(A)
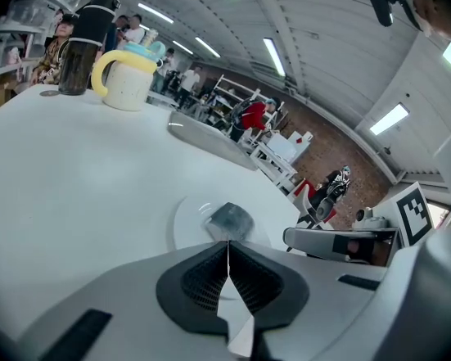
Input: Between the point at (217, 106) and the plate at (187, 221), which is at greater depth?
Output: The point at (217, 106)
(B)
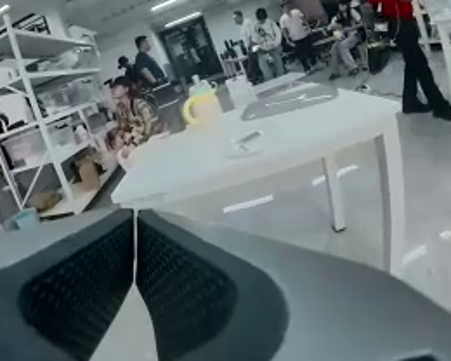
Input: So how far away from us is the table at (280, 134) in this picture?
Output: 0.78 m
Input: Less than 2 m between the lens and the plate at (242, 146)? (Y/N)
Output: Y
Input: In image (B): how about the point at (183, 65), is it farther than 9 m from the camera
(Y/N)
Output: N
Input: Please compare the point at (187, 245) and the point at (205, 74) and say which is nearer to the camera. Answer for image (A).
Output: The point at (187, 245)
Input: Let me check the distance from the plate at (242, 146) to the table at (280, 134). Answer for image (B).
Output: 0.12 m
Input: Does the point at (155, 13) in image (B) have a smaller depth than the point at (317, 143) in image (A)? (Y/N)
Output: N
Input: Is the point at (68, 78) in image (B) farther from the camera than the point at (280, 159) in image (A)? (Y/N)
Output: Y
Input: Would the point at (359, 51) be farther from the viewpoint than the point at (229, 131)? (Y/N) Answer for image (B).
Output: Y
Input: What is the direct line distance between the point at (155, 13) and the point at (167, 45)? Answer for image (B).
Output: 0.65 m
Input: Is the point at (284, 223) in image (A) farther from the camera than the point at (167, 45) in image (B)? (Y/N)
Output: N
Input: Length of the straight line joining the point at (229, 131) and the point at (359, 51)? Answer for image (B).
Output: 4.17 m
